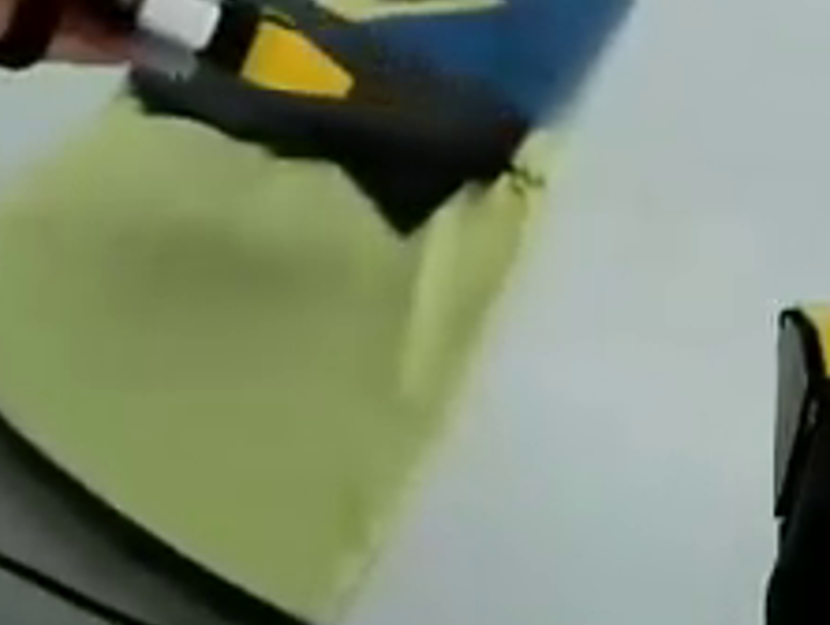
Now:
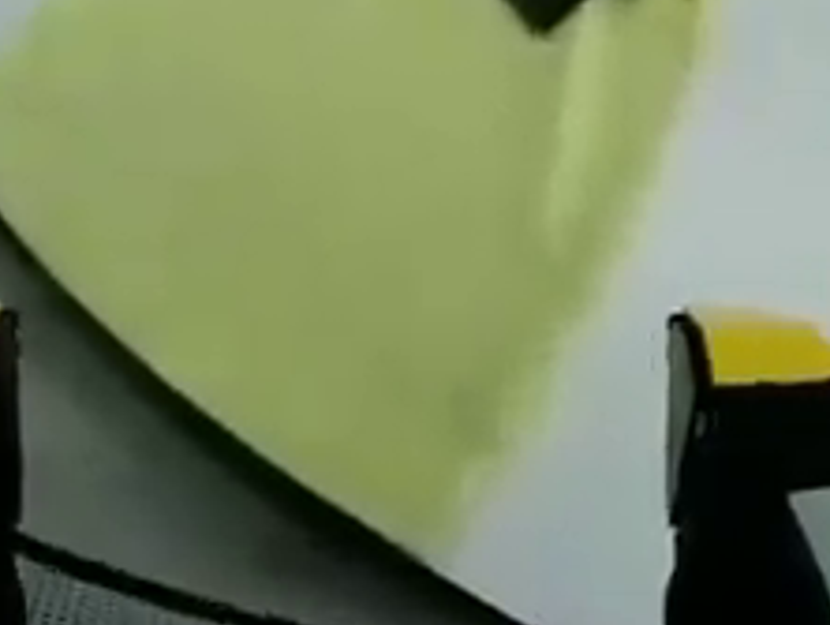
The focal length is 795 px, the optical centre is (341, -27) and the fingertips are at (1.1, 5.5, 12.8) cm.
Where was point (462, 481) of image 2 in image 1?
[342, 570]
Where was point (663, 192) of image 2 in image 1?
[499, 360]
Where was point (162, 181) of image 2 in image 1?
[98, 355]
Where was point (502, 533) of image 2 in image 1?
[380, 608]
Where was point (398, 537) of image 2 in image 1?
[294, 613]
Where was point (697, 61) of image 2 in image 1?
[524, 253]
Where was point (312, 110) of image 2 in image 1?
[222, 299]
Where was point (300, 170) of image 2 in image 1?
[213, 346]
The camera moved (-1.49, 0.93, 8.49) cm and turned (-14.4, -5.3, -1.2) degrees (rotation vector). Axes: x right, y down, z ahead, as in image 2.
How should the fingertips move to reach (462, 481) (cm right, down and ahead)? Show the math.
In image 1: (342, 570)
Lens distortion: too large to triangulate
Estimated depth ~ 20.0 cm
Right of the camera ~ 3.6 cm
Down from the camera ~ 15.2 cm
From the fingertips = (right, down, depth) - fingertips = (3.6, 15.2, 20.0) - (1.1, 5.5, 12.8) = (2.5, 9.7, 7.2) cm
Would the fingertips close on that exact spot? no
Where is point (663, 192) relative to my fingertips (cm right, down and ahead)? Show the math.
In image 1: (499, 360)
Lens distortion: too large to triangulate
Estimated depth ~ 24.3 cm
Right of the camera ~ 10.8 cm
Down from the camera ~ 7.3 cm
From the fingertips = (right, down, depth) - fingertips = (10.8, 7.3, 24.3) - (1.1, 5.5, 12.8) = (9.7, 1.8, 11.5) cm
Would the fingertips close on that exact spot? no
